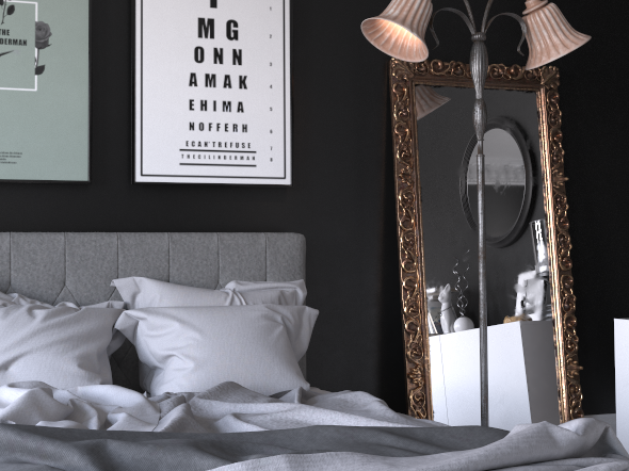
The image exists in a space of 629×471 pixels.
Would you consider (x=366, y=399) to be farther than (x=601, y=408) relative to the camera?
No

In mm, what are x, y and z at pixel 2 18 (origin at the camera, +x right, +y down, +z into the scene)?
(-1371, -954, 4052)

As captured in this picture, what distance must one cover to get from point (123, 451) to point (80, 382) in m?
1.33

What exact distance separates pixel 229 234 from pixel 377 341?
98 centimetres

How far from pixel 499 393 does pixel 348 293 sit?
35.9 inches

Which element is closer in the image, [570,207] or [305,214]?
[305,214]

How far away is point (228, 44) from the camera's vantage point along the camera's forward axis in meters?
4.44

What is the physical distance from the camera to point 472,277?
4.82 metres

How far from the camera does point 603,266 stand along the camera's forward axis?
5265 millimetres

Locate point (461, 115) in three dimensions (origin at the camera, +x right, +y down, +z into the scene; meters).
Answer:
(0.75, -0.62, 4.90)

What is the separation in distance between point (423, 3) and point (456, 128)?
0.99m

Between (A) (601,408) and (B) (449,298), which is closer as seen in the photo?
(B) (449,298)

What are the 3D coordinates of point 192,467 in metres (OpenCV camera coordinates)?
(-0.28, 0.53, 2.15)

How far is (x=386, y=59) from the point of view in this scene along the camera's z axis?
15.8 feet

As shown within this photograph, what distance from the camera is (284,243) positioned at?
4412mm

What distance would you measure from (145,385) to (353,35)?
79.6 inches

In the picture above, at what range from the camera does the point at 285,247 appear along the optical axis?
441cm

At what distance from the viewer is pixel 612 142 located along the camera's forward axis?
530cm

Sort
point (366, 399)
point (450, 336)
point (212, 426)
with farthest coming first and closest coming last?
point (450, 336), point (366, 399), point (212, 426)

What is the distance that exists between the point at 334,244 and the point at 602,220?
1.59 m

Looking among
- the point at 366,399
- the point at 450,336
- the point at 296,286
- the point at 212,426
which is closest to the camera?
the point at 212,426

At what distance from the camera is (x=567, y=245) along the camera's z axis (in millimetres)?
5026

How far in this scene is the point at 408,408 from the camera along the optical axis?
461cm
